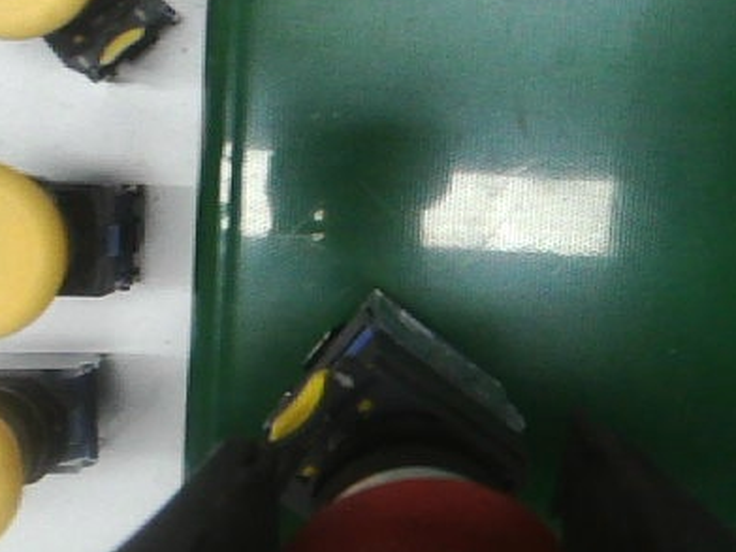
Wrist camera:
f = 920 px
Query: Depth order question: does point (311, 285) come after point (245, 490) going away from the camera? Write 1 for yes and 0 for no.
Result: 1
Query: What's the depth to the green belt at pixel (603, 219) in inches?
Result: ~8.0 inches.
Query: Could you estimate how far point (411, 522) is from the camera in inches?
Result: ~4.2 inches.
Query: Determine the distance from point (170, 279) to the green belt at pixel (603, 219). Report lengths in inches.
Result: ~5.3 inches.
Query: Let me know the depth of point (428, 249). Report lengths in inches.
Result: ~8.0 inches.
Query: the depth at point (605, 119) in inches?
Result: ~7.9 inches.
Query: Which of these two is further from the camera: point (618, 471), point (170, 279)?
Result: Point (170, 279).
